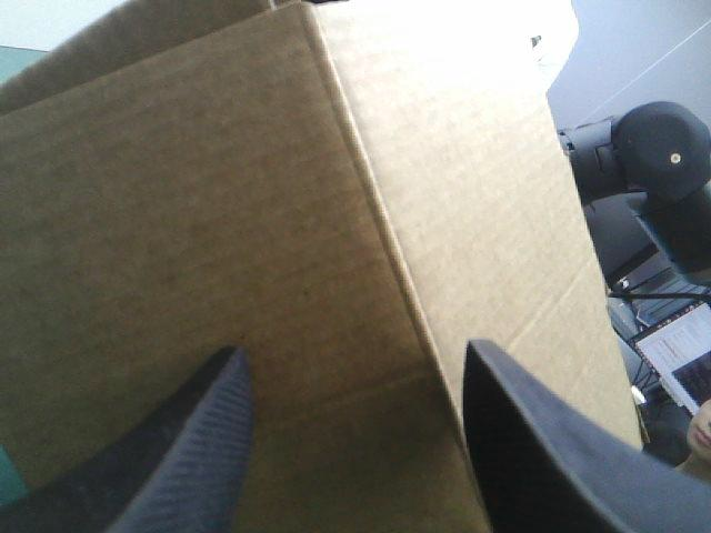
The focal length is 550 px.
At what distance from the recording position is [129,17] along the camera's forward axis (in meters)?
0.11

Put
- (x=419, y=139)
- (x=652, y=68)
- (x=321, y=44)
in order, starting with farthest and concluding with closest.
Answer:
(x=652, y=68)
(x=419, y=139)
(x=321, y=44)

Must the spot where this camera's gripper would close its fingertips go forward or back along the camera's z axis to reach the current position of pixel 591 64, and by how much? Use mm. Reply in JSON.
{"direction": "forward", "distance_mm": 1973}

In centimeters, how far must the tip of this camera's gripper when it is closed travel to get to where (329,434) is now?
1.3

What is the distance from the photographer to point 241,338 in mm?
118

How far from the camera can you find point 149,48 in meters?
0.11

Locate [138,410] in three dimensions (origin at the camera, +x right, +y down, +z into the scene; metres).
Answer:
(-0.048, 0.039, 0.125)

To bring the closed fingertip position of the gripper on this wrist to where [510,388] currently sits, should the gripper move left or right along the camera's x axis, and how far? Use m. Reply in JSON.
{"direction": "right", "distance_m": 0.025}

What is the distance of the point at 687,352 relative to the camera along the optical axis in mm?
1548

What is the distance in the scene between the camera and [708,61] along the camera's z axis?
6.683ft

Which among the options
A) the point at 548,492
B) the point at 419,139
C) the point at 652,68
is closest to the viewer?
the point at 548,492

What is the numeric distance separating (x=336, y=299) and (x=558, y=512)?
5.8 centimetres

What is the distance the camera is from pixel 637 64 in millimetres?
2070

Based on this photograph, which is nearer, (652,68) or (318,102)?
(318,102)

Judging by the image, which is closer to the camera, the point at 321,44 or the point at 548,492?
the point at 548,492

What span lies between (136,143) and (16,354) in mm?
58

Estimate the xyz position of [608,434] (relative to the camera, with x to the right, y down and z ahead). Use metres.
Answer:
(0.037, 0.028, 0.080)

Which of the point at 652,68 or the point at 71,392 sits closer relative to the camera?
the point at 71,392

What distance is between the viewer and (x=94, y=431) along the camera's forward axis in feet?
0.42

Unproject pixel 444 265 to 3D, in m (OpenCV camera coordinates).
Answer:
(0.023, 0.006, 0.133)

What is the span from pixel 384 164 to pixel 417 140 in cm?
1.8

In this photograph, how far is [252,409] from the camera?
0.388 feet

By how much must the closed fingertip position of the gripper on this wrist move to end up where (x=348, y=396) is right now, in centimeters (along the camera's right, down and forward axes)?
(-0.2, 0.3, -0.1)

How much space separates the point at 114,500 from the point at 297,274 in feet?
0.18

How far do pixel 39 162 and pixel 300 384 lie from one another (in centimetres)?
7.2

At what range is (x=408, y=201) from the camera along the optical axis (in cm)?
12.3

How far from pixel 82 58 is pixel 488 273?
11.2cm
